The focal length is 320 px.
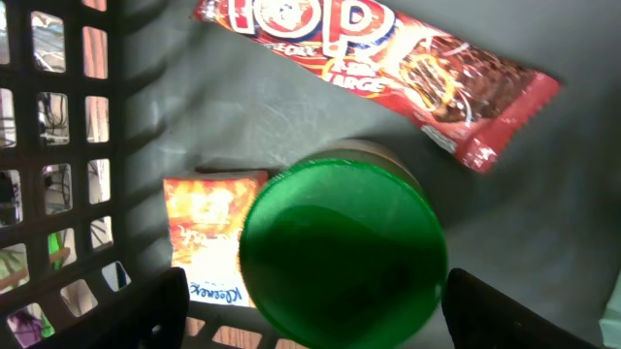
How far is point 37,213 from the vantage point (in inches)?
5.82

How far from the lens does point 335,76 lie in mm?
154

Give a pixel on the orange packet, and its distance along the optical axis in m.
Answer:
(209,231), 0.164 m

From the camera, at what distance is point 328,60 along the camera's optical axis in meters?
0.151

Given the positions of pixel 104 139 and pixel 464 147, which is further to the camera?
pixel 104 139

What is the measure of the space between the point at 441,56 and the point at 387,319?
0.358ft

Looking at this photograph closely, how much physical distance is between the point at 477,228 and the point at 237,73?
0.155 m

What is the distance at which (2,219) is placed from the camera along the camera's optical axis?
0.143 metres

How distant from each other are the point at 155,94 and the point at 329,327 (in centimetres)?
16.5

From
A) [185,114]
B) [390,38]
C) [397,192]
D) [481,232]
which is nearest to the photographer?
[397,192]

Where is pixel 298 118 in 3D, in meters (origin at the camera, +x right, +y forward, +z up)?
(-0.008, 0.173, 0.031)

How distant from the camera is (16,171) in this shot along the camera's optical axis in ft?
0.456

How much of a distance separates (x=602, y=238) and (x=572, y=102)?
0.069 m

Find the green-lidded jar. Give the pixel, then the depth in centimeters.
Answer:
(342, 259), 9.0 centimeters

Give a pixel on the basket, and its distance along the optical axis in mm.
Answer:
[58,145], 154 mm

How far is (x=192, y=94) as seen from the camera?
18.3 centimetres

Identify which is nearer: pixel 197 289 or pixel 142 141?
pixel 197 289

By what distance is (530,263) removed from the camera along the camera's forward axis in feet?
0.531

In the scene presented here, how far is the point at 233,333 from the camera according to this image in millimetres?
182

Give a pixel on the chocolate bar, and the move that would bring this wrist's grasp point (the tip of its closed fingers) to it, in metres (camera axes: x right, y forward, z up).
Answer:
(388, 67), offset (0.036, 0.047, 0.082)

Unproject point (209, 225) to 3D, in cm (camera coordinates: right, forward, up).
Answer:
(-5.3, 16.3, -2.6)
